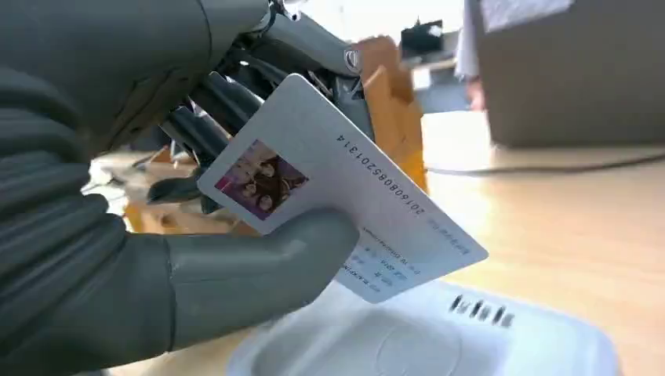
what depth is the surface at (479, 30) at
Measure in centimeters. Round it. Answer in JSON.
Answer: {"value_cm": 31}
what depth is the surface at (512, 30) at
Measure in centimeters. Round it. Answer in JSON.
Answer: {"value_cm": 30}
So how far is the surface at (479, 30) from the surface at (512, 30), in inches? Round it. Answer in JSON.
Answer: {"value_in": 1}
